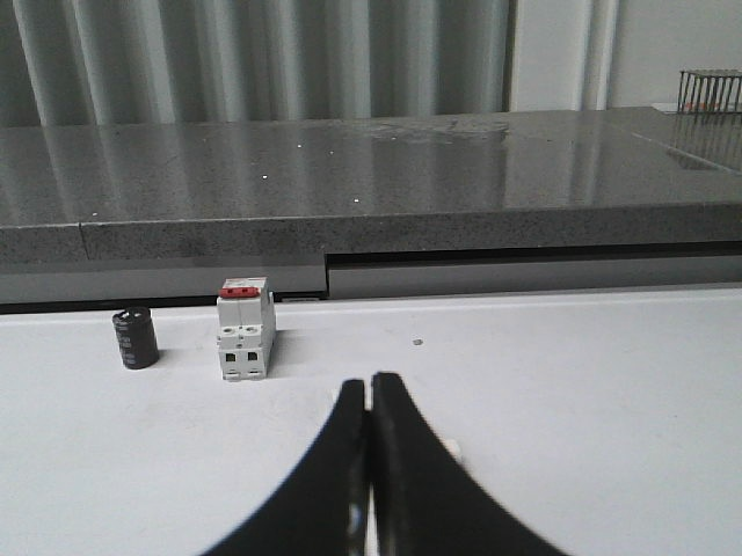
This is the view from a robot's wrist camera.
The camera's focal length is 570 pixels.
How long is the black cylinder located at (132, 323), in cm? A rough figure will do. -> In real life, the black cylinder located at (132, 323) is about 5 centimeters long.
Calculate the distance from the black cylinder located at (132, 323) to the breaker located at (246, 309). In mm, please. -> The direct distance between the black cylinder located at (132, 323) and the breaker located at (246, 309) works out to 95 millimeters.
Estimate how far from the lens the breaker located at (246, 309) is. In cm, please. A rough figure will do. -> Along the camera's viewing axis, the breaker located at (246, 309) is 46 centimeters out.
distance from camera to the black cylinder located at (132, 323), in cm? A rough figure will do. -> The black cylinder located at (132, 323) appears at a camera distance of 47 centimeters.
